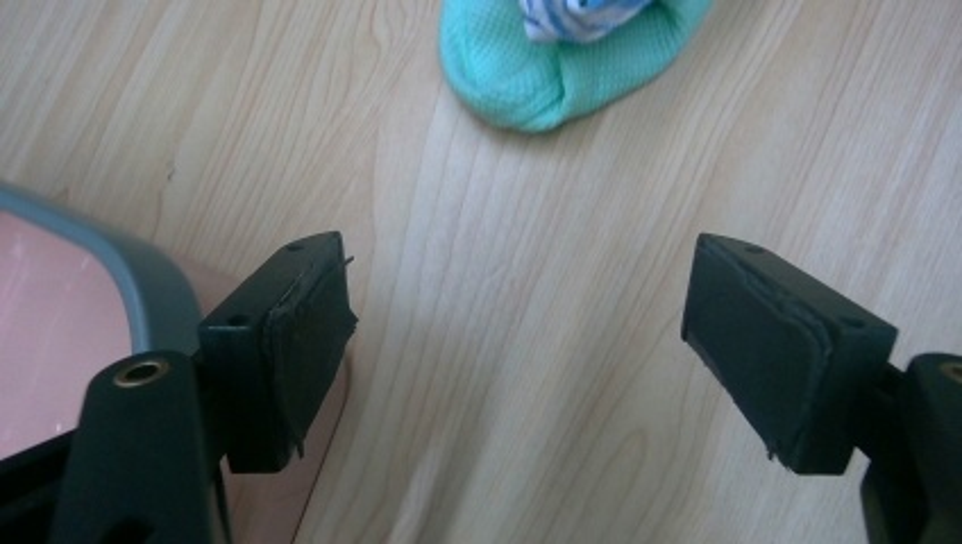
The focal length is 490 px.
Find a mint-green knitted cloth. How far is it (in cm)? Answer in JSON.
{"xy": [529, 85], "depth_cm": 16.2}
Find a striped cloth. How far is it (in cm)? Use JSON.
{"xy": [581, 28], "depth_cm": 14.0}
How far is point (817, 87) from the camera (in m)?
0.152
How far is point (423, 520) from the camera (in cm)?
16.4
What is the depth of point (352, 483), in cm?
17.3
